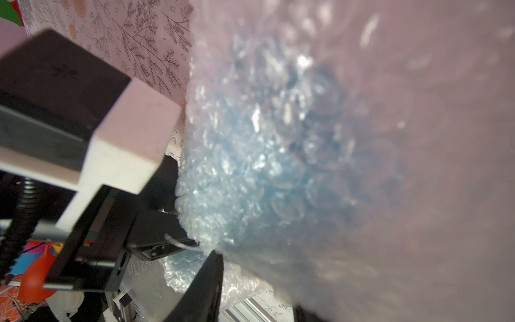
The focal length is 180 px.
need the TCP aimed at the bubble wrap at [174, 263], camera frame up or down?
Down in the wrist-cam view.
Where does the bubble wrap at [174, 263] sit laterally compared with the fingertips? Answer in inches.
That's 2.7 inches to the left.
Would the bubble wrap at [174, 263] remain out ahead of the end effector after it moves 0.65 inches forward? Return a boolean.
true
